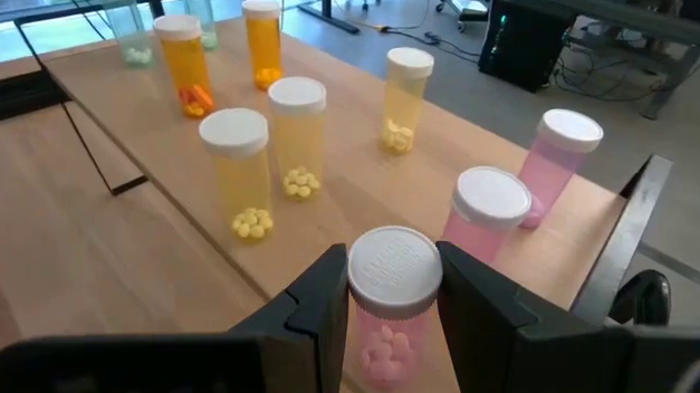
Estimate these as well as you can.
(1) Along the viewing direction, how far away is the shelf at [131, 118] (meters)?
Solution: About 0.250 meters.
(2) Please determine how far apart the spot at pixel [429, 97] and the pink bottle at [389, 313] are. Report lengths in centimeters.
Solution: ~238.7 centimeters
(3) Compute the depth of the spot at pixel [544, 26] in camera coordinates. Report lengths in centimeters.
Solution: 225.4 centimeters or so.
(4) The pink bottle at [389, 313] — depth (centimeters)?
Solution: Approximately 9.1 centimeters.
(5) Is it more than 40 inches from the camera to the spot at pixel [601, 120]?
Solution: yes
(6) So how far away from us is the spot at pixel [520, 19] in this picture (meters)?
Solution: 2.328 meters.
